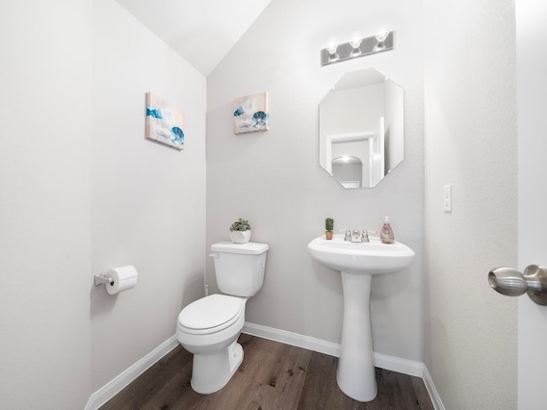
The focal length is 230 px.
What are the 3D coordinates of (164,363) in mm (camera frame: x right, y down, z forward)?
(-709, 1026, 1449)

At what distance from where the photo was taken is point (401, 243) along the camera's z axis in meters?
1.33

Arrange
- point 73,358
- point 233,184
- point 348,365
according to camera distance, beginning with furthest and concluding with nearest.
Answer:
point 233,184 → point 348,365 → point 73,358

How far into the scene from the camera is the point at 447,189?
103 cm

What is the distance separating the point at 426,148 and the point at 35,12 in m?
1.94

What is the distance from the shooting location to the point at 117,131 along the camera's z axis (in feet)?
4.03

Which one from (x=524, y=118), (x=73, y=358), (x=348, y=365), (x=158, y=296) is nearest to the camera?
(x=524, y=118)

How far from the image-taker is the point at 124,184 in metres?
1.27

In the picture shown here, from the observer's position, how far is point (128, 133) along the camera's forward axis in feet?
4.22

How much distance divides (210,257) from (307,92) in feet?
4.96

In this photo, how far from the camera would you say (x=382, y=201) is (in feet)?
4.74

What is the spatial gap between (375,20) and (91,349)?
2.49 meters

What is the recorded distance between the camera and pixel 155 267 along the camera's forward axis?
1458mm

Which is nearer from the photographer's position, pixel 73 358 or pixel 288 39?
pixel 73 358

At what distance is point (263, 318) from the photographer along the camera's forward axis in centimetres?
175

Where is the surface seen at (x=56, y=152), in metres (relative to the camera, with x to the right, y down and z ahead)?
(-0.93, -0.22, 0.95)

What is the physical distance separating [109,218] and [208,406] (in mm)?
1100

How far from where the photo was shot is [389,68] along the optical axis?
1433 mm

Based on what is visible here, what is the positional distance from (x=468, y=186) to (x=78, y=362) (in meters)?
1.85

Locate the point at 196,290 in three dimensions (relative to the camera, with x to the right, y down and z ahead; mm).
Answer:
(-625, 694, 1824)

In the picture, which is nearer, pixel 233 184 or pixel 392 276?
pixel 392 276

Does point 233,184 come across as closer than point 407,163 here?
No

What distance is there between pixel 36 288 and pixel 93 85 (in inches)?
38.0
